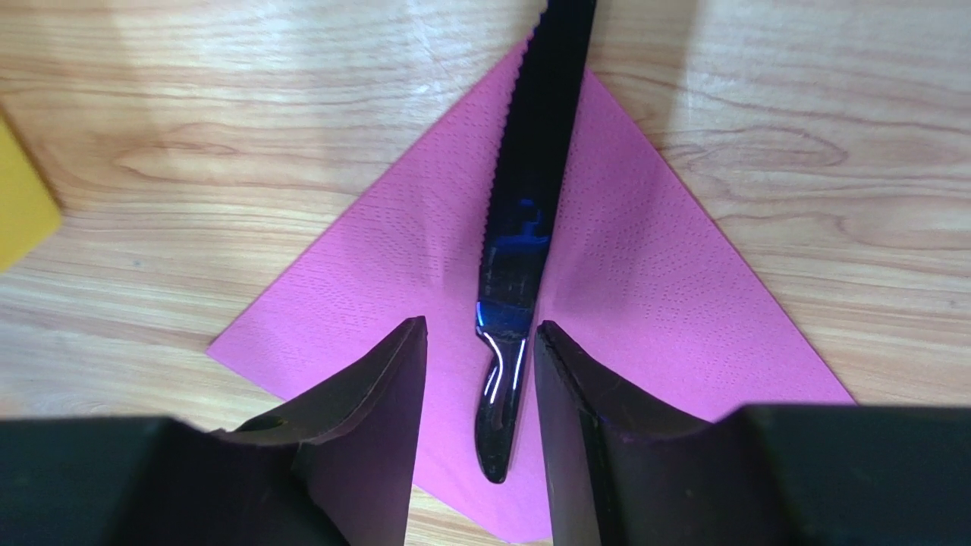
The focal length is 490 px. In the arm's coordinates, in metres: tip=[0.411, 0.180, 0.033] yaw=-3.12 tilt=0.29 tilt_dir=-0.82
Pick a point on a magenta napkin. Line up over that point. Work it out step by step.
Magenta napkin: at (655, 296)
Going straight down, the gripper lands at: (484, 304)
Error right in the picture ≈ 0.052 m
Error up in the picture ≈ 0.008 m
Picture right, in the arm's axes = (cos(yaw), sin(yaw)) = (cos(-3.12), sin(-3.12)) = (-1.000, -0.022)
Picture up, in the arm's axes = (-sin(yaw), cos(yaw)) = (0.022, -1.000)
Move = error right * picture right + error up * picture up = 0.052 * (-1.000, -0.022) + 0.008 * (0.022, -1.000) = (-0.052, -0.009) m
New position = tip + move = (0.411, 0.180) + (-0.052, -0.009) = (0.359, 0.171) m
Length of the move = sqrt((-0.052)^2 + (-0.009)^2) = 0.053 m
Already lined up (within 0.02 m)? 0.053 >= 0.02, so no
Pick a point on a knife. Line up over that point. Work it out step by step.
Knife: at (534, 149)
Going straight down, the gripper lands at: (484, 304)
Error right in the picture ≈ 0.013 m
Error up in the picture ≈ 0.055 m
Picture right, in the arm's axes = (cos(yaw), sin(yaw)) = (cos(-3.12), sin(-3.12)) = (-1.000, -0.022)
Picture up, in the arm's axes = (-sin(yaw), cos(yaw)) = (0.022, -1.000)
Move = error right * picture right + error up * picture up = 0.013 * (-1.000, -0.022) + 0.055 * (0.022, -1.000) = (-0.012, -0.055) m
New position = tip + move = (0.411, 0.180) + (-0.012, -0.055) = (0.399, 0.125) m
Length of the move = sqrt((-0.012)^2 + (-0.055)^2) = 0.056 m
Already lined up (within 0.02 m)? 0.056 >= 0.02, so no
